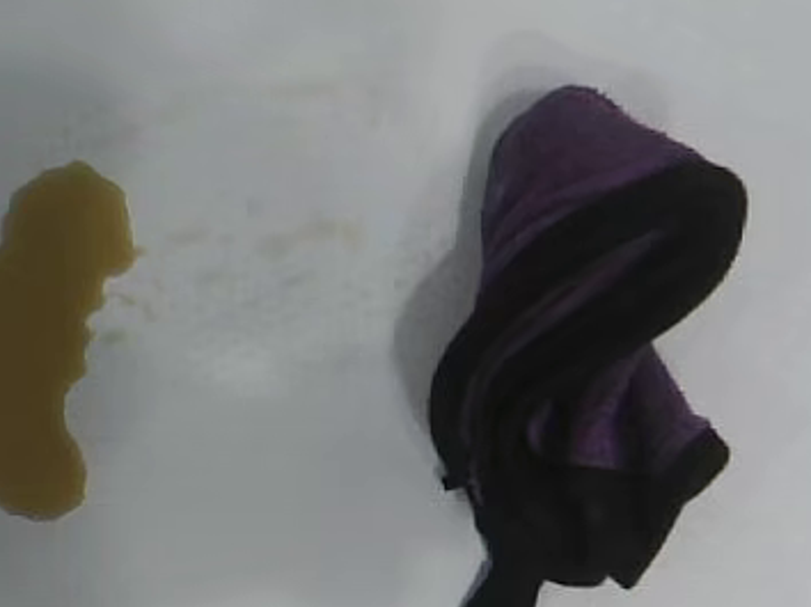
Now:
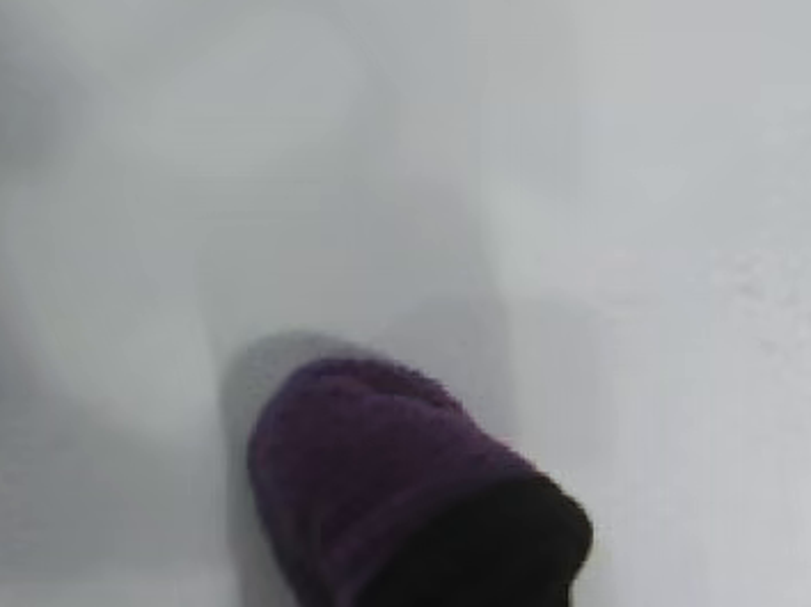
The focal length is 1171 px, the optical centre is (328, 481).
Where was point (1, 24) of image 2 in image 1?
[385, 77]
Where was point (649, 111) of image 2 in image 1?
[799, 169]
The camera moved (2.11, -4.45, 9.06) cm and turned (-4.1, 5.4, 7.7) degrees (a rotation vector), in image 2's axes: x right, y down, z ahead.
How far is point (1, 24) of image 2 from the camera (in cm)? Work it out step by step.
Match in image 1: (385, 77)
Lens distortion: small
With the camera's turn undone = (385, 77) rotated by (4.1, -5.4, -7.7) degrees = (213, -17)
Shift in x = 213 − 1 = 212 px
Pixels from centre = 213 − 328 = -115 px
Depth = (focal length × move right − pixels from centre × move ahead) ÷ shift = (1171 × 2.11 − (-115) × 9.06) ÷ 212 = (2470.81 − (-1041.9)) ÷ 212 = 3512.71 ÷ 212 = 16.6 cm
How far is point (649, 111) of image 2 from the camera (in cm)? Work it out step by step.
Match in image 1: (799, 169)
Lens distortion: small
With the camera's turn undone = (799, 169) rotated by (4.1, -5.4, -7.7) degrees = (634, 36)
Shift in y = 36 − 111 = -75 px
Pixels from centre = 36 − 481 = -445 px
Depth = (focal length × move down − pixels from centre × move ahead) ÷ shift = (1171 × (-4.45) − (-445) × 9.06) ÷ (-75) = (-5210.95 − (-4031.7)) ÷ (-75) = -1179.25 ÷ (-75) = 15.7 cm
